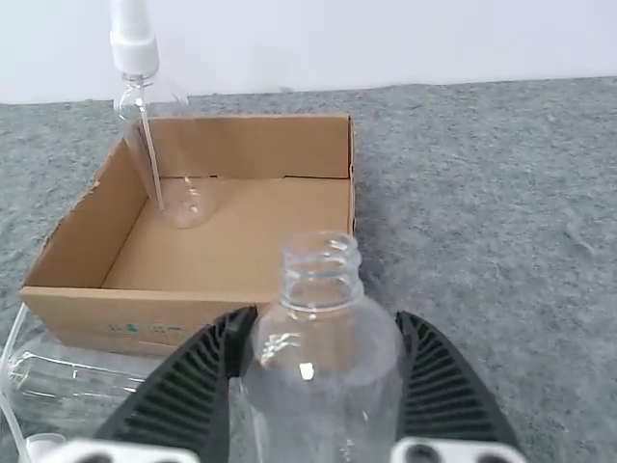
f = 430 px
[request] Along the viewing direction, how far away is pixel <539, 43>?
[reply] Its depth is about 416 mm.
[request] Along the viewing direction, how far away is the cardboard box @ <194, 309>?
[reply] Its depth is about 202 mm.
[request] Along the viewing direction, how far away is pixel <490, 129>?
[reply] Its depth is about 384 mm.
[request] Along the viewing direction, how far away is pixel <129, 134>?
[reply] Its depth is about 259 mm.
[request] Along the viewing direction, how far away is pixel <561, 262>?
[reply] Its depth is about 280 mm.
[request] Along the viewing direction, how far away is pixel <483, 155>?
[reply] Its depth is about 360 mm.
